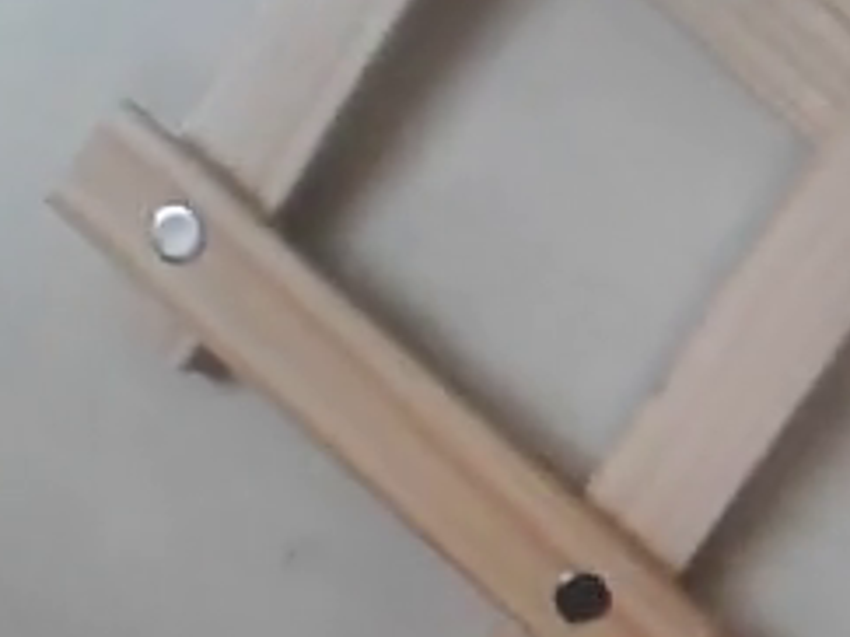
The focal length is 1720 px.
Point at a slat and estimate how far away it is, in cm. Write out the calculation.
Position in the image: (271, 320)
Opposite edges: (340, 461), (425, 368)
Span in the image = √((425 − 340)² + (461 − 368)²) = 126 px
Physical span ≈ 1.7 cm
Depth = focal length × physical span ÷ span in the image = 1720 × 1.7 ÷ 126 = 23.2 cm
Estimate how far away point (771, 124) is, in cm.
23.2
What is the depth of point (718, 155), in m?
0.234
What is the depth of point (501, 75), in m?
0.237
